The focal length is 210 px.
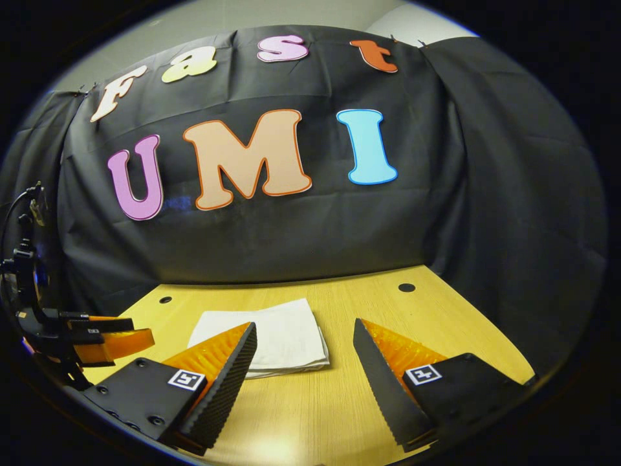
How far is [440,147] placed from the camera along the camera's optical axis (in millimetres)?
601

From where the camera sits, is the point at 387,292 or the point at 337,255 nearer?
the point at 387,292

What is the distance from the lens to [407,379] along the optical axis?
0.063 metres

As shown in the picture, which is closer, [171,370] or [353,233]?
[171,370]

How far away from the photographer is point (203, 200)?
22.05 inches

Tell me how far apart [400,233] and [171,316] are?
0.807 m

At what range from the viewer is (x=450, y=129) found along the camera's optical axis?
589mm

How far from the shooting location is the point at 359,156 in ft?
1.956

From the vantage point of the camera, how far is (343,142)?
22.93 inches

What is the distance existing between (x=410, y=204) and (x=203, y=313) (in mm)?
753

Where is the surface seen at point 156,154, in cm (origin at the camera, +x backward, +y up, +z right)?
(-47.5, 28.8, -47.7)

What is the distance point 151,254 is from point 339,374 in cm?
73.6

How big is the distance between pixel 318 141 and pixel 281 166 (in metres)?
0.143

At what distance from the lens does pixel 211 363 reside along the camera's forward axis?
0.264 ft

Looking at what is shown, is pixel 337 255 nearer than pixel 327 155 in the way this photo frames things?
No

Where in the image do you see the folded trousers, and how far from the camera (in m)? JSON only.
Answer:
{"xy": [281, 336], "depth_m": 0.393}

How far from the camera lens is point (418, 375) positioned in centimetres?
6.2

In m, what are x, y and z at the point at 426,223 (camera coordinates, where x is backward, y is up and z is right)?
(-0.659, 0.040, 0.415)
